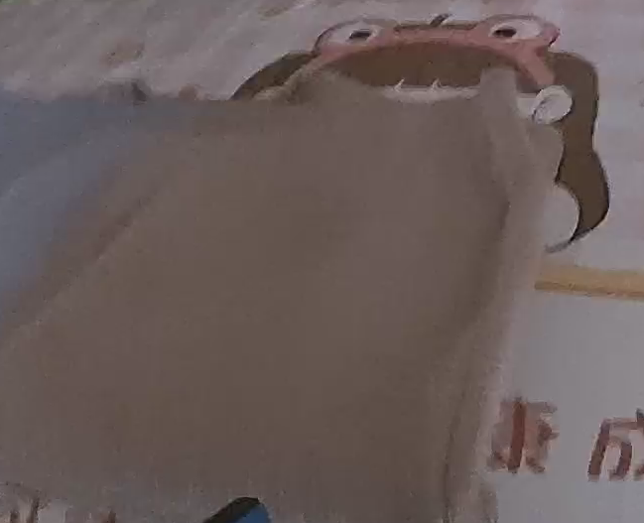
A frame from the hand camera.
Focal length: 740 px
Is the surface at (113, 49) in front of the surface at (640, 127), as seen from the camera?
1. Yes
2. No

2

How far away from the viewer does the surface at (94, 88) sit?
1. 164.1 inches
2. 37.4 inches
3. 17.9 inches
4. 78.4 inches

3

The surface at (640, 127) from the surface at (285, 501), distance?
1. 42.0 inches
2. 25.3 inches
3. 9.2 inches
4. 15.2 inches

3

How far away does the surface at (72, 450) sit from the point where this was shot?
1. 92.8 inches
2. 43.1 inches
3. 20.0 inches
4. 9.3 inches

4

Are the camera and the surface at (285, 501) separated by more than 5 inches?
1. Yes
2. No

1

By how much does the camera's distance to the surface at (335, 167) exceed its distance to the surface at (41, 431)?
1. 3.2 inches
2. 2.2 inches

2

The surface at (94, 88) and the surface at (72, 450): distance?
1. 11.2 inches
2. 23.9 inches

1

